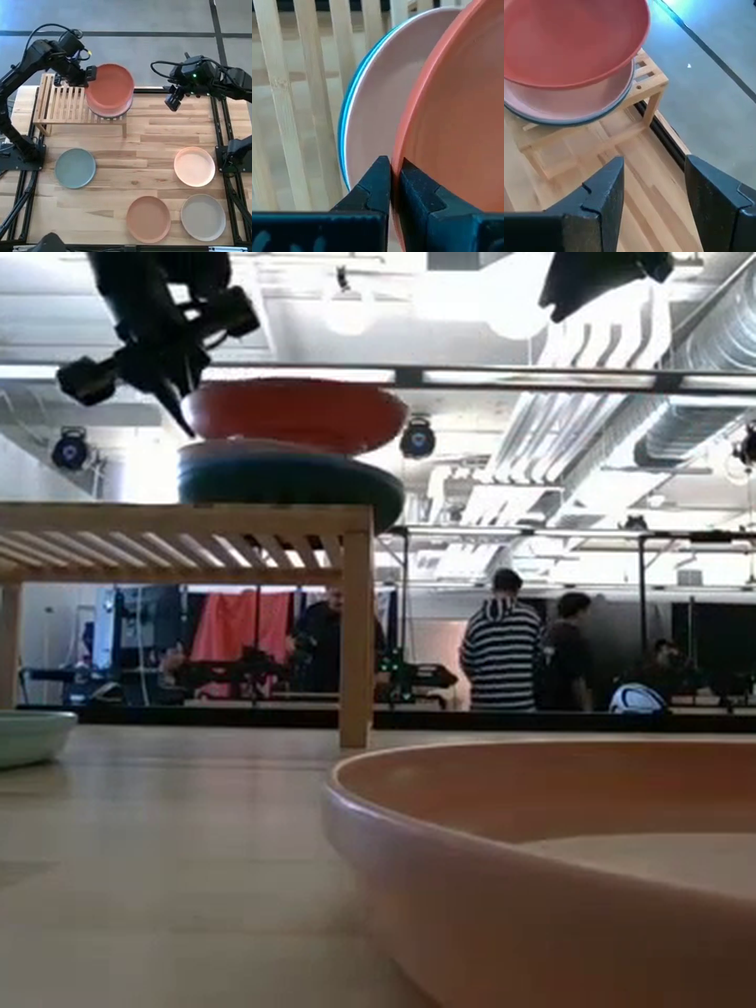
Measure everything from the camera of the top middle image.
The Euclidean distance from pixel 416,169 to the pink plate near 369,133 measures 8.3 cm.
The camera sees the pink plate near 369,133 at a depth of 16.8 cm.
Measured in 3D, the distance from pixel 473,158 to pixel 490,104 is 3.5 cm.
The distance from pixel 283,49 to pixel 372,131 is 8.9 cm.
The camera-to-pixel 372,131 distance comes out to 16.9 cm.
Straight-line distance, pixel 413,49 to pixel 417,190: 12.2 cm.
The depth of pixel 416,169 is 8.9 cm.
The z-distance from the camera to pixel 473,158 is 14.4 cm.
